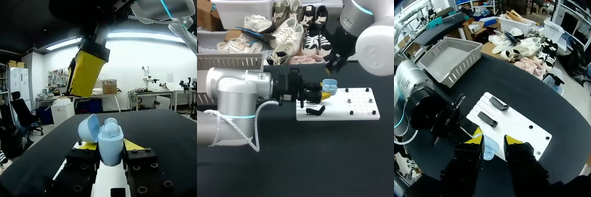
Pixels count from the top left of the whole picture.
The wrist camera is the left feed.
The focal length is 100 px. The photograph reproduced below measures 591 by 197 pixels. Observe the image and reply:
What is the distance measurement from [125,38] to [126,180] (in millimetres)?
3530

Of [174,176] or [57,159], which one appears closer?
[174,176]

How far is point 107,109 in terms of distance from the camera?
3.198 metres

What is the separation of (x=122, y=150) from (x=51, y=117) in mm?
3084

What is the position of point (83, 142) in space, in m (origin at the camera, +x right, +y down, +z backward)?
(-0.053, 0.144, -0.308)

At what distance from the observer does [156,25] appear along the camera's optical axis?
2089mm

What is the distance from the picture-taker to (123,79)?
2.962 meters

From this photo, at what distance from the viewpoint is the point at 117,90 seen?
2.505 metres

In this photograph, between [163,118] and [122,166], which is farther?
[163,118]

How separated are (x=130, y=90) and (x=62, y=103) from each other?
1.932 m

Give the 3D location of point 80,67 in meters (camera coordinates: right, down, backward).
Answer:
(-0.016, -0.026, -0.082)

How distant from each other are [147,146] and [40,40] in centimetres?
416.4

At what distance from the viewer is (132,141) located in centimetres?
29.2

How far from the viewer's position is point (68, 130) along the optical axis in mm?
439

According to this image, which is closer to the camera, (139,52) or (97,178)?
(97,178)

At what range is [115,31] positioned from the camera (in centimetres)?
238.6

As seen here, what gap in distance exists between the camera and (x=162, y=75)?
8.670 ft

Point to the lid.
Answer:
[88,127]
